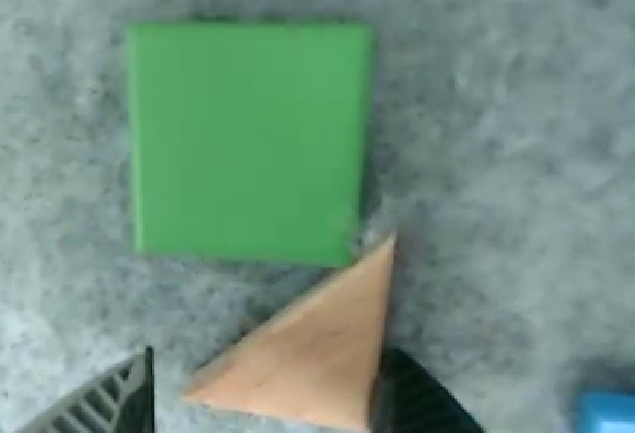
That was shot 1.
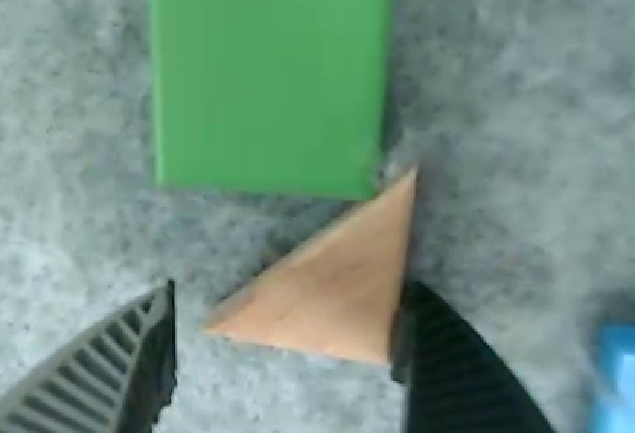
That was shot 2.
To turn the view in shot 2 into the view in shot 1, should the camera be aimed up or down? up
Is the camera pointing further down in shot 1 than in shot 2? no
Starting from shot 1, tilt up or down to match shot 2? down
